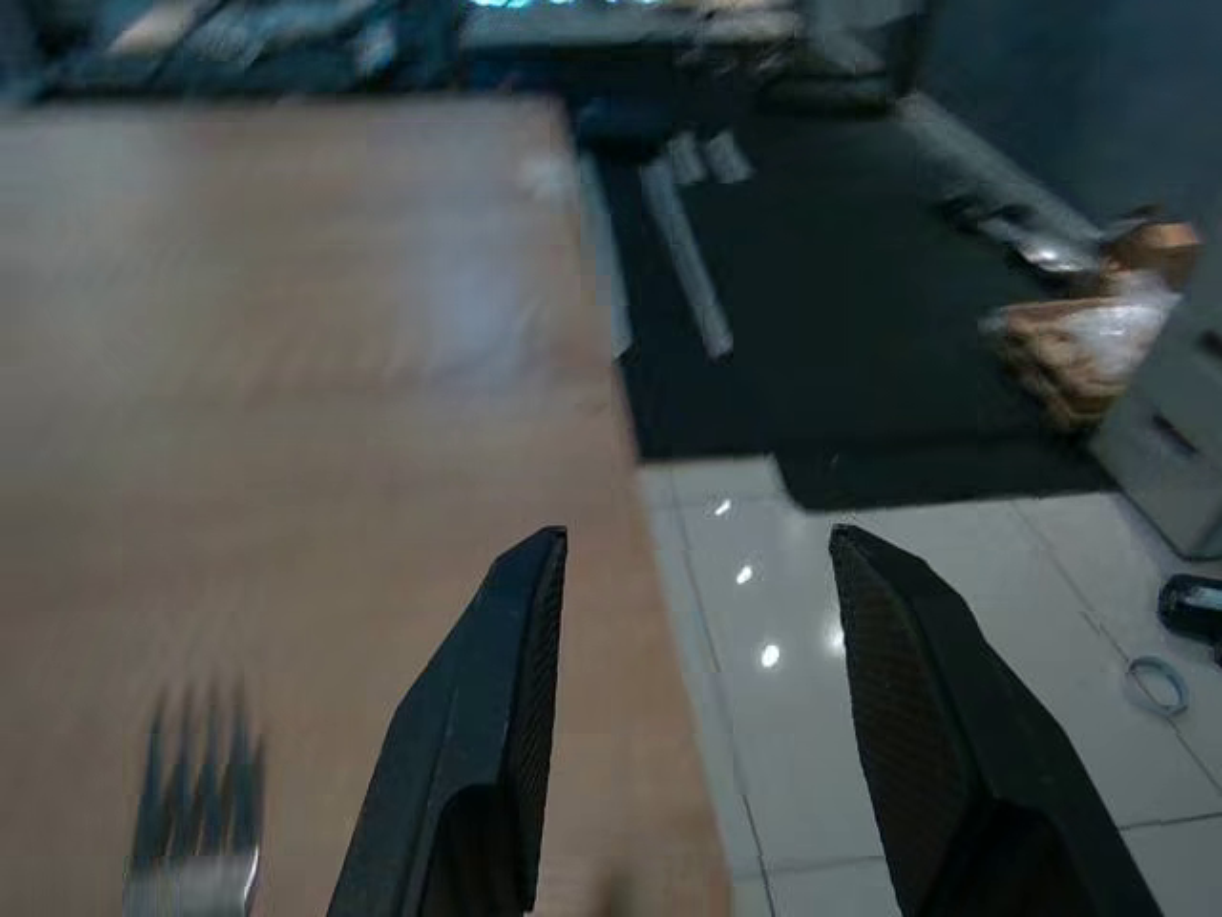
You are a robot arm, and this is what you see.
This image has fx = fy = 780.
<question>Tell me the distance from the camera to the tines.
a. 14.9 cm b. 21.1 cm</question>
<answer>a</answer>
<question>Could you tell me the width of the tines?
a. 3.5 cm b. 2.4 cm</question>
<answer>b</answer>
